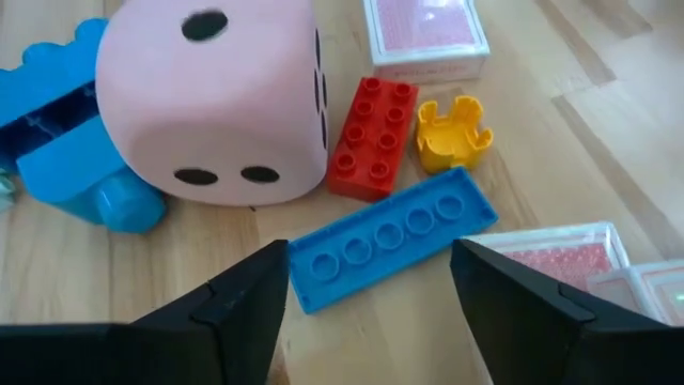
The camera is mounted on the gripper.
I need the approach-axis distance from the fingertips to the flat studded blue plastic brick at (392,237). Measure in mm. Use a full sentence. The flat studded blue plastic brick at (392,237) lies ahead of the gripper tips, along the gripper axis, by 45 millimetres.
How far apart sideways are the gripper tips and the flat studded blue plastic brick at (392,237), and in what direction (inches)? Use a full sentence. To be in line with the flat studded blue plastic brick at (392,237), the fingertips should slide 0.5 inches right.
